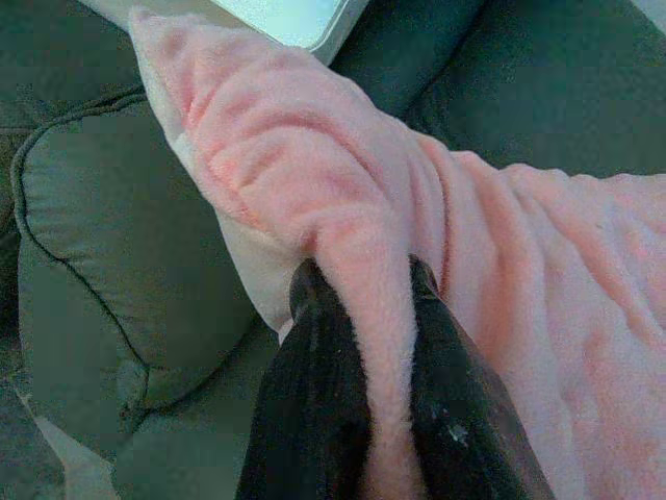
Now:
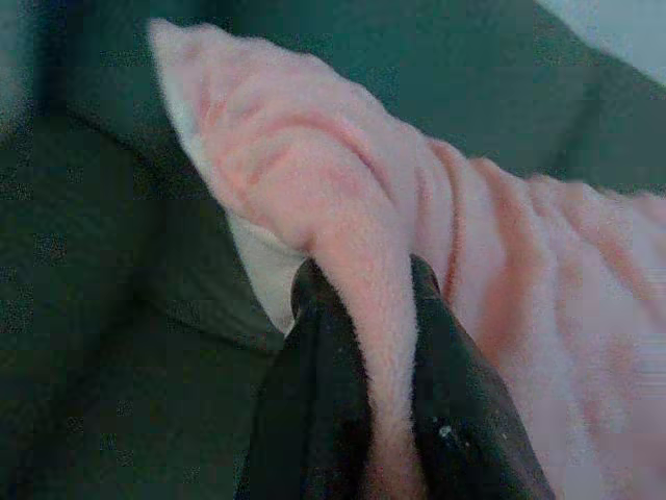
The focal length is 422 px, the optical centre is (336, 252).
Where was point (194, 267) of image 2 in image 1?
hidden
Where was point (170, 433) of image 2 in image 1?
hidden
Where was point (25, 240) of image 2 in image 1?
hidden
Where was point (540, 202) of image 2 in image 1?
moved
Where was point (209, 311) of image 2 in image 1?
hidden
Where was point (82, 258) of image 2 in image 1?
hidden
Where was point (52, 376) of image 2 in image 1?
hidden
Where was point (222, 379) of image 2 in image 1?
hidden
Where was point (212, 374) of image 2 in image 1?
hidden
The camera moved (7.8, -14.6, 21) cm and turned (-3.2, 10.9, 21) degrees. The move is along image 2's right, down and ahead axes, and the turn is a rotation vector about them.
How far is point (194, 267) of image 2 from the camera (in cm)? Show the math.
Same point in image 1: hidden, so can't triangulate
Depth by eye: about 53.1 cm
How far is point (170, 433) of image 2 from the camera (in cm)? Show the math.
Same point in image 1: hidden, so can't triangulate
Depth by eye: about 42.1 cm
